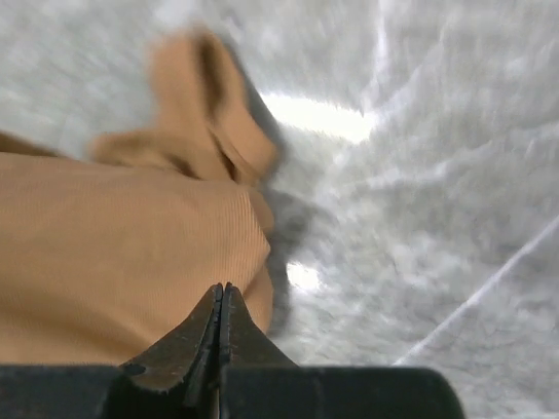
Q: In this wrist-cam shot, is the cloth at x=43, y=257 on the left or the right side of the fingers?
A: left
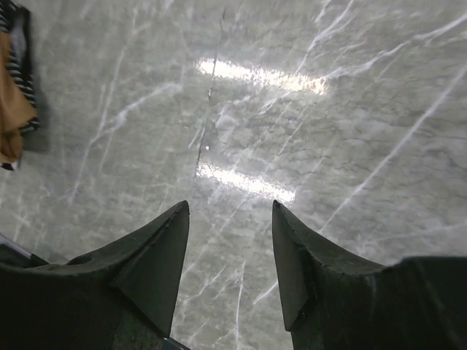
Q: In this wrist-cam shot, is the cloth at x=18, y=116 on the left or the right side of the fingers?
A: left
